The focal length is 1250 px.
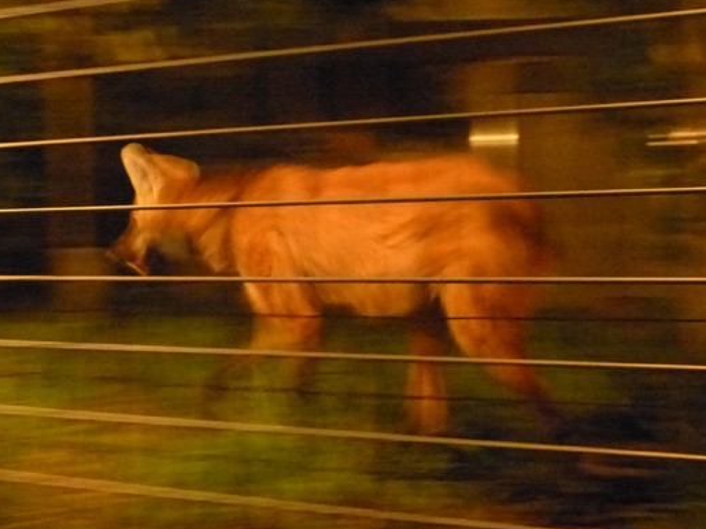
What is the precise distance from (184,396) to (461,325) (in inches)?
37.8

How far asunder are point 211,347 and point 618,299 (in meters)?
1.31

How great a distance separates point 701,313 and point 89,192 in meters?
2.05

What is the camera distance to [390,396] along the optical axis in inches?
148

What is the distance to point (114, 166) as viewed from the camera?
4.15 meters

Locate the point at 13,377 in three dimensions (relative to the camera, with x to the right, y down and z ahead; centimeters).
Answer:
(-119, 40, 436)

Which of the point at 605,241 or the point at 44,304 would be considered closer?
the point at 605,241

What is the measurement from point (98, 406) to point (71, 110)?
102 cm

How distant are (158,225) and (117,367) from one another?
1.75 ft

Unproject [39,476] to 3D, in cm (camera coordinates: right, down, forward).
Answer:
(-99, 67, 393)

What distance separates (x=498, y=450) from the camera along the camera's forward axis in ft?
11.9

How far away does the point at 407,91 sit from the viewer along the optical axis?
365 cm

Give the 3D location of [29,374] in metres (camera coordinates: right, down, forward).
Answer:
(-1.13, 0.38, 4.34)

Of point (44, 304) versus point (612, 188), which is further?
point (44, 304)

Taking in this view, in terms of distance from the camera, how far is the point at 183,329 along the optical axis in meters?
4.02

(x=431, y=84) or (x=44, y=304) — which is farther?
(x=44, y=304)

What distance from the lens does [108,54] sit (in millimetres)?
4185

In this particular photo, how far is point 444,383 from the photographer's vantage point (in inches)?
149

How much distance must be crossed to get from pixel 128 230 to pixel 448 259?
1.13m

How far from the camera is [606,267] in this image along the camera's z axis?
3.48 m

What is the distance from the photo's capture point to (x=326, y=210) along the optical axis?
13.1 feet
